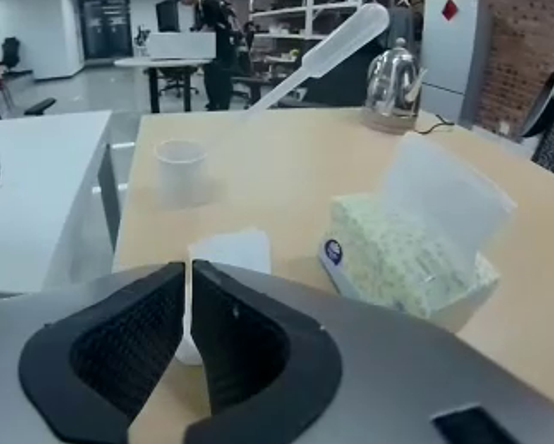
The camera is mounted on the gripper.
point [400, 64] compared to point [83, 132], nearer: point [83, 132]
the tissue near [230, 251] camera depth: 28 cm
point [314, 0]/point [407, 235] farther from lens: point [314, 0]
